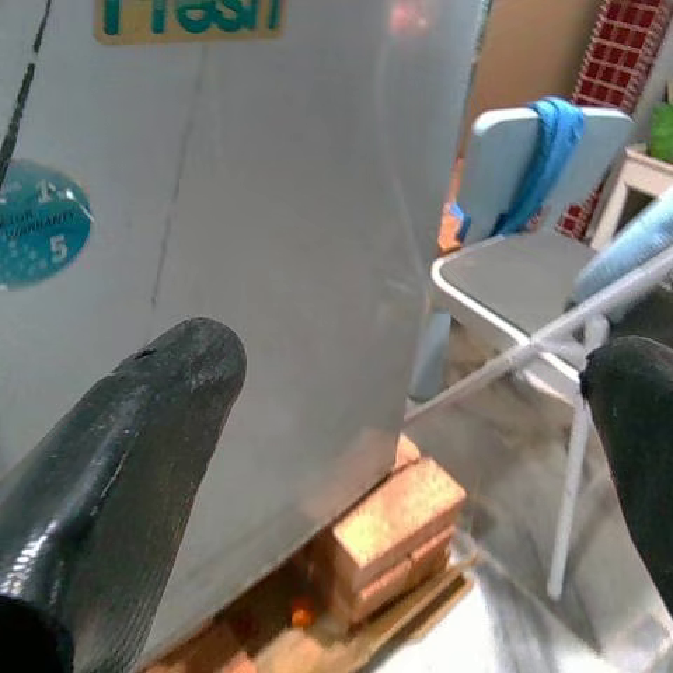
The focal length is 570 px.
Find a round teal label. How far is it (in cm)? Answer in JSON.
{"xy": [6, 225], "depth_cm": 29.4}
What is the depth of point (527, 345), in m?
0.794
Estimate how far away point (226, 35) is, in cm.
32.9
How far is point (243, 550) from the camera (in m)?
0.632
